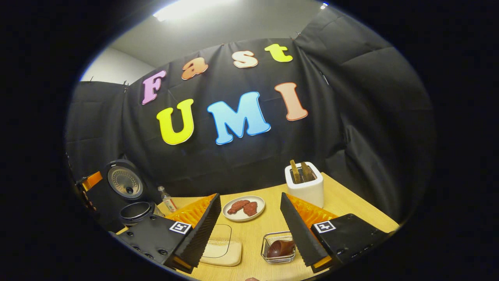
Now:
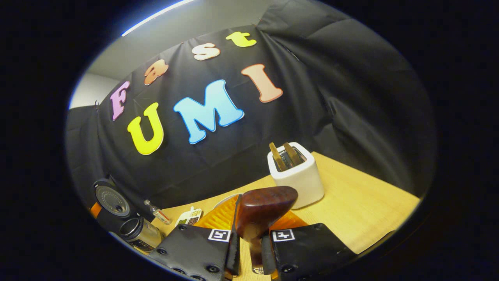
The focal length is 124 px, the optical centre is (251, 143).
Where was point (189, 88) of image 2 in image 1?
[225, 93]
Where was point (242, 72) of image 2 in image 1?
[275, 87]
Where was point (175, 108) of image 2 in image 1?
[209, 109]
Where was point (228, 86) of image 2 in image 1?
[261, 99]
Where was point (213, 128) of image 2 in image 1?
[240, 135]
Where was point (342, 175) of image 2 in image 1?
[341, 195]
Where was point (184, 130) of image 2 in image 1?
[214, 130]
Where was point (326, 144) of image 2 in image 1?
[334, 167]
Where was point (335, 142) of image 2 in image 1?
[343, 167]
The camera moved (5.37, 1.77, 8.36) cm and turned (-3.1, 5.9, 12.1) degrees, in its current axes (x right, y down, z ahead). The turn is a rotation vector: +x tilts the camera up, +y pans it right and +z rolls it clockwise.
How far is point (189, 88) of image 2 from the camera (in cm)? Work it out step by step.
Same point in image 1: (225, 93)
Lens distortion: too large to triangulate
Estimated depth ≈ 62.0 cm
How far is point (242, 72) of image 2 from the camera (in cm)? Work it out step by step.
Same point in image 1: (275, 87)
Lens distortion: too large to triangulate
Estimated depth ≈ 66.0 cm
